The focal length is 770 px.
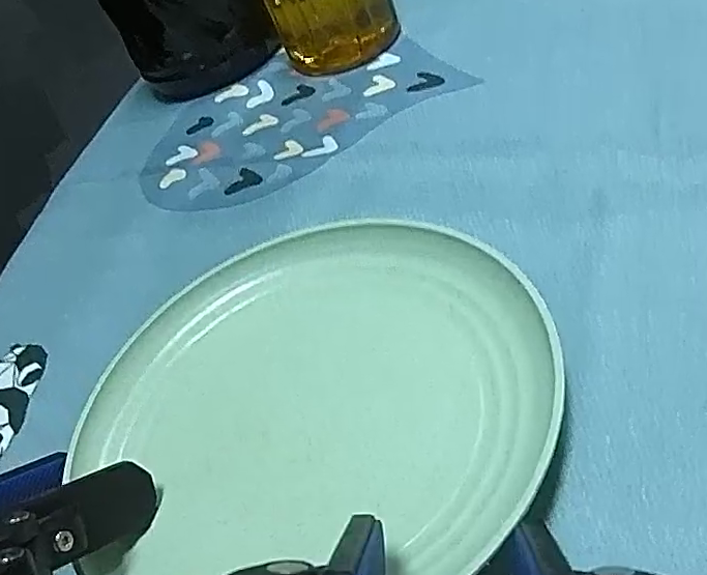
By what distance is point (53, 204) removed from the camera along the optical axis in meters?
0.35

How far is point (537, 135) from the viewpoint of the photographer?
261 millimetres

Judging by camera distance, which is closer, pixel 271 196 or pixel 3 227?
pixel 271 196

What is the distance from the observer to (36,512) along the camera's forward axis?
16.4cm

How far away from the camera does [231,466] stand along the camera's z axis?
0.614ft

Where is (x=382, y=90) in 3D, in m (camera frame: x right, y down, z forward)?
(0.011, -0.081, 0.312)

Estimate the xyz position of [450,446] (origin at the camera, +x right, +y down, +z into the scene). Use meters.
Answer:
(0.022, 0.035, 0.170)

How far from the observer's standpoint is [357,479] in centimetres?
17.3

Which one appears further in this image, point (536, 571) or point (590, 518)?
point (590, 518)

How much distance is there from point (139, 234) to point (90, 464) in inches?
5.04

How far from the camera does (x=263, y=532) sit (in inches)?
6.75

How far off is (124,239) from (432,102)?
0.14 metres

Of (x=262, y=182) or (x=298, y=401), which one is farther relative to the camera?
(x=262, y=182)

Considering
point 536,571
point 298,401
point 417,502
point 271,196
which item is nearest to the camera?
point 536,571

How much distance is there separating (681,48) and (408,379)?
0.18 meters

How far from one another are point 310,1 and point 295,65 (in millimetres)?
39

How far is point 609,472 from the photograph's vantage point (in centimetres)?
17.2

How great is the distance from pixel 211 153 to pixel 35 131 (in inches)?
9.21

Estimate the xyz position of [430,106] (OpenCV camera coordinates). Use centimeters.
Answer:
(2.9, -7.1, 29.4)

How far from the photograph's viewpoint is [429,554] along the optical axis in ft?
0.51

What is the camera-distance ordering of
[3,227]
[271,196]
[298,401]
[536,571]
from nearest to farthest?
[536,571] < [298,401] < [271,196] < [3,227]

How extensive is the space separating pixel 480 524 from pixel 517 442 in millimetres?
21

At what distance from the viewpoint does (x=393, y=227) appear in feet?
0.71
